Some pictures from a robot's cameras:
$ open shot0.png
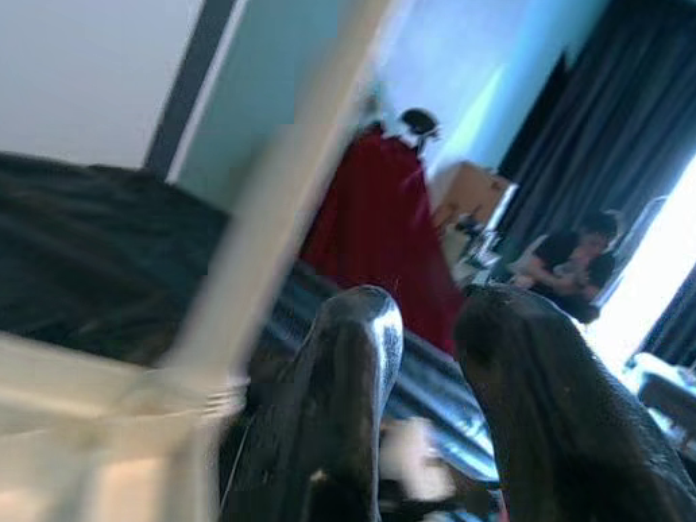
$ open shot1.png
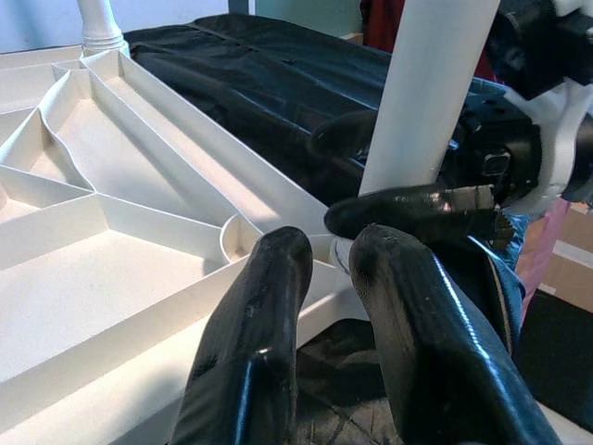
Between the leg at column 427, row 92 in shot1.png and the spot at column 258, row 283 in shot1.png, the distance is 11.5 cm.
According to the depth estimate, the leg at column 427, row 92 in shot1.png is 14.8 cm from the camera.
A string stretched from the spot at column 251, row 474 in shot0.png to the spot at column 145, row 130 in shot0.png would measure 90.8 cm.
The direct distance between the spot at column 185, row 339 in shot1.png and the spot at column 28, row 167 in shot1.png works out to 21.0 cm.
